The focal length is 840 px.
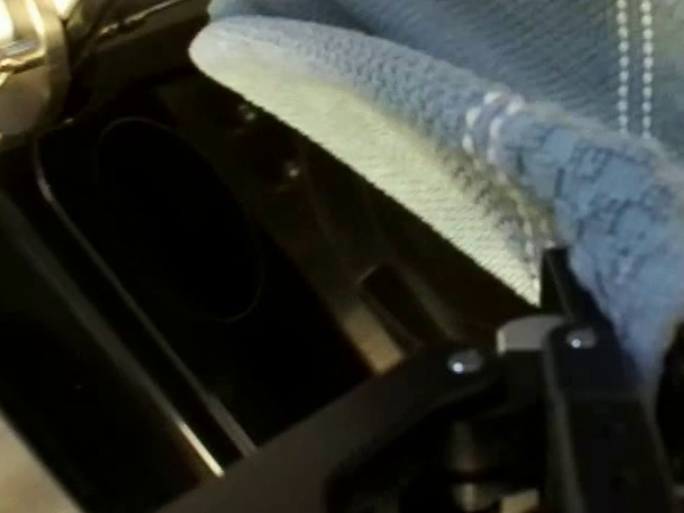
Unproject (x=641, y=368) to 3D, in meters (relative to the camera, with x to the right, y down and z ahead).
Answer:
(0.047, 0.018, 0.127)

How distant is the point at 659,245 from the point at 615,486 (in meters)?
0.058

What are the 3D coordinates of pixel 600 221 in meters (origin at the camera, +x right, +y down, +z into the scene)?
(0.045, -0.006, 0.141)

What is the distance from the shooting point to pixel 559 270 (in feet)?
0.502

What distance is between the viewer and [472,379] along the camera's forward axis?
0.117 metres

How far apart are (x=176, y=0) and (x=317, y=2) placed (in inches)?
5.79

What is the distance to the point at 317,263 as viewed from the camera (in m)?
0.504

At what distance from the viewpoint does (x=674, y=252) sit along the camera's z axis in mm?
132

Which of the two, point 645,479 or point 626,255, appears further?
point 626,255

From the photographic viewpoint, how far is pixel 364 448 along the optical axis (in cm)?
10.3

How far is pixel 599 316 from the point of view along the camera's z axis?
5.40 inches

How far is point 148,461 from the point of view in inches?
25.56

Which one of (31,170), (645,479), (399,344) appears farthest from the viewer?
(31,170)

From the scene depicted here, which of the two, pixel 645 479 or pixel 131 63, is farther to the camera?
pixel 131 63

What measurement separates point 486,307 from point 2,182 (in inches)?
16.04

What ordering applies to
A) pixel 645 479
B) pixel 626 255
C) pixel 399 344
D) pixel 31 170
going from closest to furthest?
1. pixel 645 479
2. pixel 626 255
3. pixel 399 344
4. pixel 31 170

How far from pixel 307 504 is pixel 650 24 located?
23.0cm

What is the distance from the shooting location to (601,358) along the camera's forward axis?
4.77 inches

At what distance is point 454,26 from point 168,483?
1.504 feet

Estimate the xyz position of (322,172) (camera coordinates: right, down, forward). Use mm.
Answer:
(-10, -46, 461)

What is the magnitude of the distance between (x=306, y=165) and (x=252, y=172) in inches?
1.81

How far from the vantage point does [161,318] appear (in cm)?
64.8

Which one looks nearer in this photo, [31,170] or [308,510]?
[308,510]
